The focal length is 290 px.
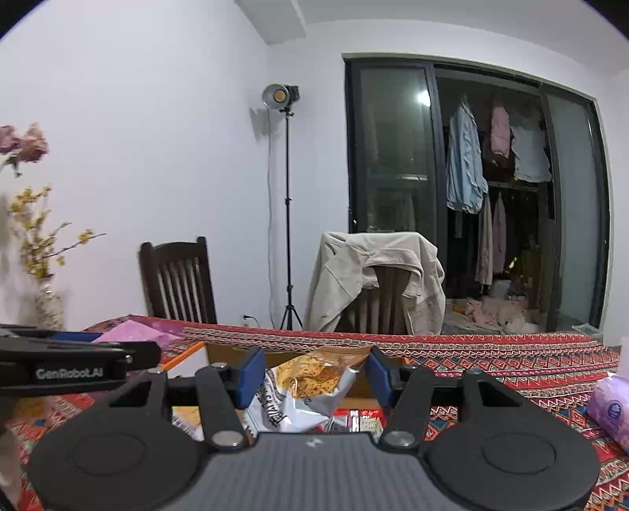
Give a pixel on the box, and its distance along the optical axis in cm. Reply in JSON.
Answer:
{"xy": [220, 352], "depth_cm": 45.5}

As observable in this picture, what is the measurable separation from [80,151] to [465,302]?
11.733 ft

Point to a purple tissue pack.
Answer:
(611, 408)

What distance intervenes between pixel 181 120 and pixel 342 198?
1144 millimetres

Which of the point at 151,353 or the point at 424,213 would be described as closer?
the point at 151,353

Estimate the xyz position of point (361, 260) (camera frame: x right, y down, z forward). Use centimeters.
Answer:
(19.0, -9.6, 117.8)

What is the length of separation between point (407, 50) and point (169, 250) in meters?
2.10

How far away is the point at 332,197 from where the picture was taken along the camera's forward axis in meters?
1.86

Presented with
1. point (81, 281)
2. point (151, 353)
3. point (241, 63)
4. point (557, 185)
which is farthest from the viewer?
point (557, 185)

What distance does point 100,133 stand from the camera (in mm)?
634

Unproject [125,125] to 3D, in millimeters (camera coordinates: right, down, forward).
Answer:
(-644, -538, 727)

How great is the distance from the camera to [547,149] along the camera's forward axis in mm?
2017

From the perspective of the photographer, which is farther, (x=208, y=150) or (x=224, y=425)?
(x=208, y=150)

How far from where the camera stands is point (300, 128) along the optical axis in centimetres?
177.4

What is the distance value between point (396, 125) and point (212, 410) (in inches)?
86.84

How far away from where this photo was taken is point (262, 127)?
5.756 ft

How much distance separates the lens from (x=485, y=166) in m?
2.33

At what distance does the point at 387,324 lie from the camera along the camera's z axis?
3.960 feet

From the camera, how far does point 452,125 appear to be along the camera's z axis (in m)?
2.17
